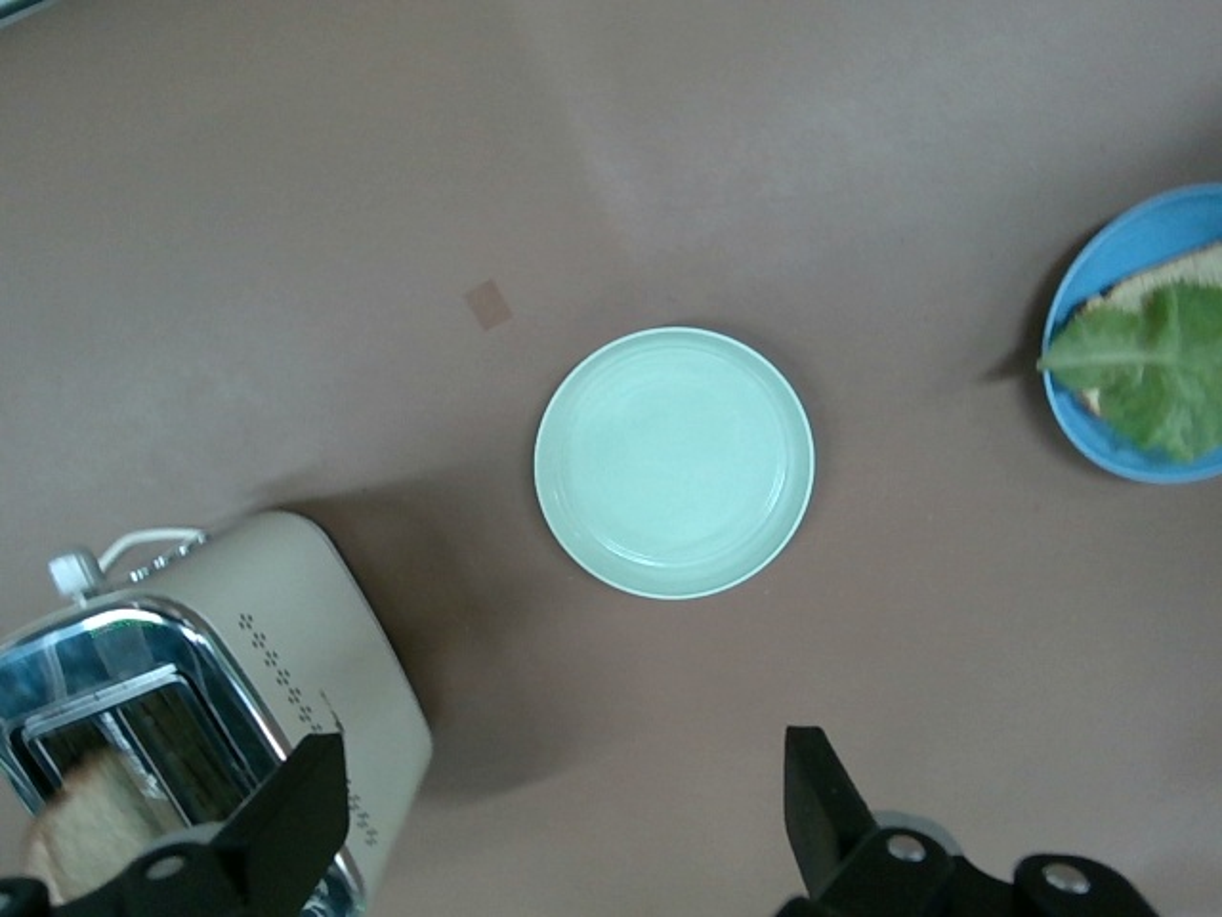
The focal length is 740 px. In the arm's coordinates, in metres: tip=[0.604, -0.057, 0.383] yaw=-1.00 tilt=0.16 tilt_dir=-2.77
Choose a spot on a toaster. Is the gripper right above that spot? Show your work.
Toaster: at (239, 644)
Going straight down, the gripper lands at: (618, 424)
Error right in the picture: about -0.211 m
Error up in the picture: about -0.092 m
Picture right, in the arm's axes = (cos(yaw), sin(yaw)) = (cos(-1.00), sin(-1.00)) = (0.540, -0.841)
Picture up, in the arm's axes = (-sin(yaw), cos(yaw)) = (0.841, 0.540)
Move = error right * picture right + error up * picture up = -0.211 * (0.540, -0.841) + (-0.092) * (0.841, 0.540) = (-0.191, 0.128) m
Target = tip + move = (0.604, -0.057) + (-0.191, 0.128) = (0.413, 0.071) m
Distance to move = sqrt((-0.191)^2 + 0.128^2) = 0.230 m
Lined up (within 0.02 m)? 0.230 >= 0.02, so no
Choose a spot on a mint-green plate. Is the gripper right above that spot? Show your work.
Mint-green plate: at (676, 447)
Going straight down, the gripper lands at: (618, 424)
Error right in the picture: about 0.042 m
Error up in the picture: about -0.018 m
Picture right, in the arm's axes = (cos(yaw), sin(yaw)) = (cos(-1.00), sin(-1.00)) = (0.540, -0.841)
Picture up, in the arm's axes = (-sin(yaw), cos(yaw)) = (0.841, 0.540)
Move = error right * picture right + error up * picture up = 0.042 * (0.540, -0.841) + (-0.018) * (0.841, 0.540) = (0.008, -0.045) m
Target = tip + move = (0.604, -0.057) + (0.008, -0.045) = (0.612, -0.102) m
Distance to move = sqrt(0.008^2 + (-0.045)^2) = 0.046 m
Lined up (within 0.02 m)? 0.046 >= 0.02, so no
